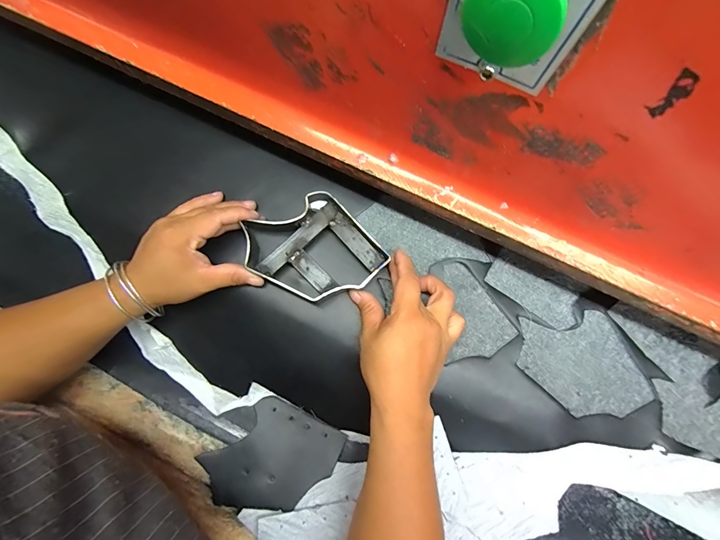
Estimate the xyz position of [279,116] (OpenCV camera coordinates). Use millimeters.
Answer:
(-75, -143, 318)

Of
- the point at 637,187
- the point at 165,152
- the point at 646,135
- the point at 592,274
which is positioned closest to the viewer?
the point at 646,135

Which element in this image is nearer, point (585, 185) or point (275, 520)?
point (585, 185)

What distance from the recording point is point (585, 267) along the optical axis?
0.297 metres

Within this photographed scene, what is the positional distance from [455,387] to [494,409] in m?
0.043

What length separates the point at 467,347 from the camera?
35.3cm

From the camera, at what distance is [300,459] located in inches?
13.70

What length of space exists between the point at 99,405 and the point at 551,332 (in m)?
0.473

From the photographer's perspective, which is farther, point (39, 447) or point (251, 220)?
point (251, 220)

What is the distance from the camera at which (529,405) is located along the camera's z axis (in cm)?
33.9

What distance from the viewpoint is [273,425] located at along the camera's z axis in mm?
359

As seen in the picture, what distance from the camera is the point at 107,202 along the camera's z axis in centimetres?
38.9

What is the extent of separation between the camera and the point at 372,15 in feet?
0.620

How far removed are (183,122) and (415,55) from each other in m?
0.303

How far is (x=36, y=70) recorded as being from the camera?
1.302 feet

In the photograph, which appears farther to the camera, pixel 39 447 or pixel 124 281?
pixel 124 281

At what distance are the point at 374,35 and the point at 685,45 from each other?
0.145 meters

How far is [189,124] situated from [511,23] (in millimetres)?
365

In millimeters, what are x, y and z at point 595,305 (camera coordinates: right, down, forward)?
(247, 37, 359)

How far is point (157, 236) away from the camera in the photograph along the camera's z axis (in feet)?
1.025

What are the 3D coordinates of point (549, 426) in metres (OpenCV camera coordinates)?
(0.186, 0.153, 0.336)

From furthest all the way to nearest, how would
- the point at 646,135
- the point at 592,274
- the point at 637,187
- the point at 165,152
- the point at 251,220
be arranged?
1. the point at 165,152
2. the point at 251,220
3. the point at 592,274
4. the point at 637,187
5. the point at 646,135

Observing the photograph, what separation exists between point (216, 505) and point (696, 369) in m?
0.492
